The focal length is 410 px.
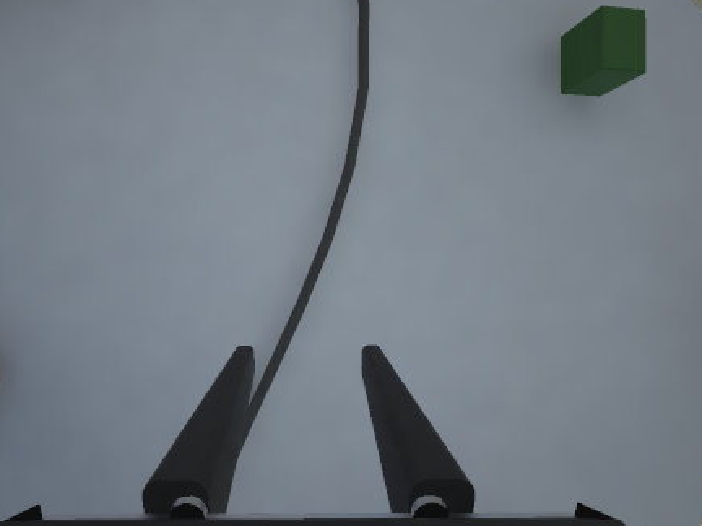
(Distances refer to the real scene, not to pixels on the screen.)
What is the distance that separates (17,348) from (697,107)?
361 millimetres

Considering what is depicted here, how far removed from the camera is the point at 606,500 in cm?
22.5

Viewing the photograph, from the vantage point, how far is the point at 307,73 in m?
0.191

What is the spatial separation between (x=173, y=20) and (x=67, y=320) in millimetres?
144

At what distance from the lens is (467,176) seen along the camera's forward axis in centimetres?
21.0

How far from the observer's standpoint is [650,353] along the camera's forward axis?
232 millimetres

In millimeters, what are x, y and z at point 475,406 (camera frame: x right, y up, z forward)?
(60, -71, 209)

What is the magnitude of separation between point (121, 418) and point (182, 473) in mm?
137

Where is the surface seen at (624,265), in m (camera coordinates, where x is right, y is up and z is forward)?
(0.142, -0.001, 0.229)

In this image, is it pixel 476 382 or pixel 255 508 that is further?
pixel 476 382

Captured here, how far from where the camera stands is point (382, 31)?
20.0 centimetres

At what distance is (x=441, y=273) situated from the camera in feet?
0.675

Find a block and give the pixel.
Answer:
(603, 51)

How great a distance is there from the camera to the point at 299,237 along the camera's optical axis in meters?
0.190

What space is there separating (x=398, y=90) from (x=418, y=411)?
165 millimetres

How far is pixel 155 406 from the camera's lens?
17.4cm

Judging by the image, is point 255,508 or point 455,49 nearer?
point 255,508
